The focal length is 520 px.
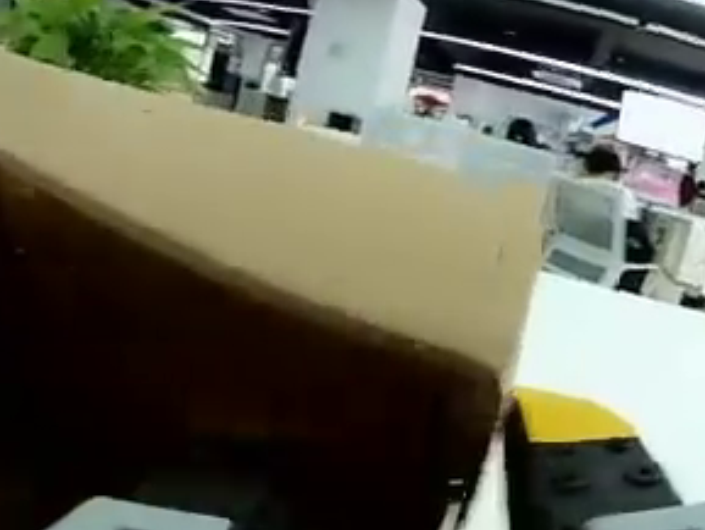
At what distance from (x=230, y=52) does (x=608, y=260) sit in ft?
15.062

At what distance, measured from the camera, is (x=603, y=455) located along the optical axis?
80mm

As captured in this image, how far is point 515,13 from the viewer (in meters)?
4.639

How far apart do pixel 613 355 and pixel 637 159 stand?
2948 mm

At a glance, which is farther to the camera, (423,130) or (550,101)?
(550,101)

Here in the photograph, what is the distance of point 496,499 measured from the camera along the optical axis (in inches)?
12.51

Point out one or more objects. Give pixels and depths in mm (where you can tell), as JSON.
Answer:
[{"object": "lid", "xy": [225, 223]}, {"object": "plant", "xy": [89, 28], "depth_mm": 595}]

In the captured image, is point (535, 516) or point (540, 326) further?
point (540, 326)

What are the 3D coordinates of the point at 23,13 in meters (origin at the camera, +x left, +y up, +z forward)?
(0.500, 0.337, 0.578)

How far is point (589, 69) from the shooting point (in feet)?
15.087

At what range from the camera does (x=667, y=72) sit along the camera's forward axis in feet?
14.810

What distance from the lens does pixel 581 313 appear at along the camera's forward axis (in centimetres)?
75.7

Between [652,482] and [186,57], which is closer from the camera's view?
[652,482]

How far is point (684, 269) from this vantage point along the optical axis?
440.5cm

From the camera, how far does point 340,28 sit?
507.4 centimetres

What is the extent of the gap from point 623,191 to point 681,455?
206.9 centimetres

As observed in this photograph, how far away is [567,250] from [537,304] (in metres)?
1.856

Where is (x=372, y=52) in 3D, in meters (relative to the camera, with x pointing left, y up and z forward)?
(-0.193, 2.209, 5.052)
